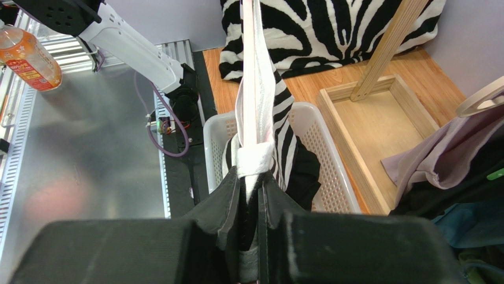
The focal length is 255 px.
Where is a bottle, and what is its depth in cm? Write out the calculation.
Pixel: (26, 53)
Edges: (16, 73), (40, 44)
Apparent span = √((40 − 16)² + (73 − 44)²) = 38 px
Real span ≈ 10.0 cm
Distance = focal length × real span / apparent span = 255 × 10.0 / 38 = 67.1 cm
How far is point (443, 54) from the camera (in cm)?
76.6
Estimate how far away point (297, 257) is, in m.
0.031
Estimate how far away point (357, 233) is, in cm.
3.3
